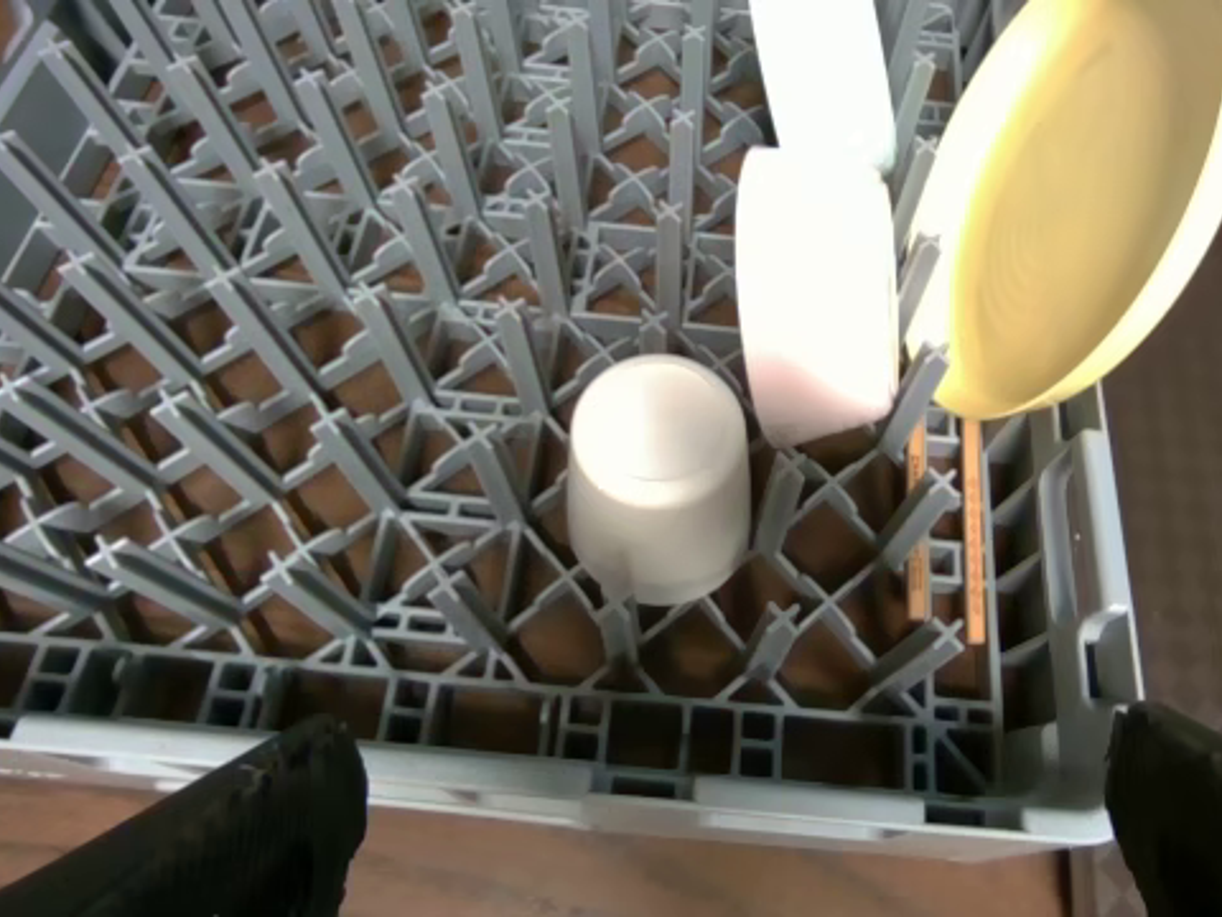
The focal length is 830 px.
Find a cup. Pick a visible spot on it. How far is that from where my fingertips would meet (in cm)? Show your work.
Where the fingertips would meet: pixel (718, 752), depth ≈ 9.5 cm
Cup: pixel (658, 472), depth ≈ 26.5 cm
Ahead = object depth − fingertip depth = 26.5 − 9.5 = 17.0 cm
Right of the fingertips ≈ -2.1 cm
Down from the fingertips ≈ -3.0 cm
Total distance = √(ahead² + right² + down²) = √(17.0² + (-2.1)² + (-3.0)²) = 17.4 cm
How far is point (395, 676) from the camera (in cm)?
32.3
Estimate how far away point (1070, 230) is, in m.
0.32
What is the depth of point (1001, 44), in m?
0.36
